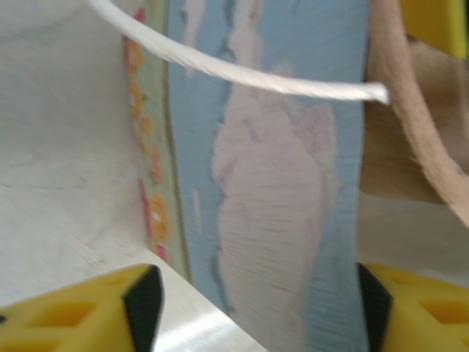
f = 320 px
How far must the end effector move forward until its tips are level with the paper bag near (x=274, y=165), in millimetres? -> 18 mm
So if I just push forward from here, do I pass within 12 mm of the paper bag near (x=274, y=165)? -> no
